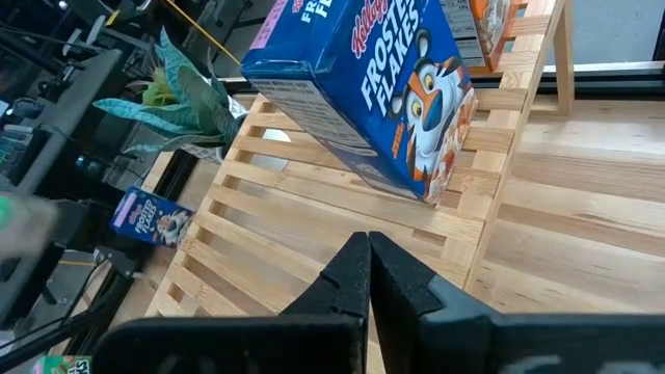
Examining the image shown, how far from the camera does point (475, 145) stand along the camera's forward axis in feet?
0.64

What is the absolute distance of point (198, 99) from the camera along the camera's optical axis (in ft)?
1.37

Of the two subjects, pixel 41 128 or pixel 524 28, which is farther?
pixel 41 128

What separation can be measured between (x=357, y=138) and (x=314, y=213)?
0.12 metres

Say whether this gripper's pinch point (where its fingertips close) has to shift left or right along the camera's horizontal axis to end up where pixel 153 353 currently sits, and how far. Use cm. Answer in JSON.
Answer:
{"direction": "left", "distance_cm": 3.0}

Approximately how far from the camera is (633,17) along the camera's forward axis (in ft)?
3.74

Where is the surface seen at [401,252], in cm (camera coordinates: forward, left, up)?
(8.7, -1.6, -1.7)

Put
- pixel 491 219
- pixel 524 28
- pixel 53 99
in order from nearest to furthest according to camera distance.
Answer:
pixel 491 219
pixel 524 28
pixel 53 99

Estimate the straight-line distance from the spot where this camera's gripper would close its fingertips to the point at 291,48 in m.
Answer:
0.07

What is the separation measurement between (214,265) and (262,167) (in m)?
0.09

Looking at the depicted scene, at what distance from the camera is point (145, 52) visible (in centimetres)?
267.1

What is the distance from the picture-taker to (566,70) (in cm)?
28.6

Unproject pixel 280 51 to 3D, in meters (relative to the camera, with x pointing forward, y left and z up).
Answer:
(0.115, 0.020, 0.046)

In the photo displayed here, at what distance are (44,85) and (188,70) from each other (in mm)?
1117

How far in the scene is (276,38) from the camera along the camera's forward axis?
119 millimetres

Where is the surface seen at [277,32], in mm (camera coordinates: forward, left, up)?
(119, 22, 55)

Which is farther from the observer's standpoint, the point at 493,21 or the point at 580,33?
the point at 580,33

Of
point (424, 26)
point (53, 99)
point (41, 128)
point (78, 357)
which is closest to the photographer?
point (424, 26)

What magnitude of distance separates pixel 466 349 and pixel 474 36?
187 millimetres

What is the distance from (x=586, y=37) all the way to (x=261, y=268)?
57.84 inches

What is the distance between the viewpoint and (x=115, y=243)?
61.7cm

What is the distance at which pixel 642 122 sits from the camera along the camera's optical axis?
11.82 inches

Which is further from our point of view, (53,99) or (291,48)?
(53,99)

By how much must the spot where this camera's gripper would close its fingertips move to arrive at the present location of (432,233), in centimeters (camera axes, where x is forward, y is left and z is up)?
(8.0, -4.2, -0.7)

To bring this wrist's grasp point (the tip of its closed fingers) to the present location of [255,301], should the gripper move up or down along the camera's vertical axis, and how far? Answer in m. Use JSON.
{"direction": "down", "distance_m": 0.064}

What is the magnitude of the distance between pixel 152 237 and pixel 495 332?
61.9 centimetres

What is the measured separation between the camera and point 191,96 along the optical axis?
1.317ft
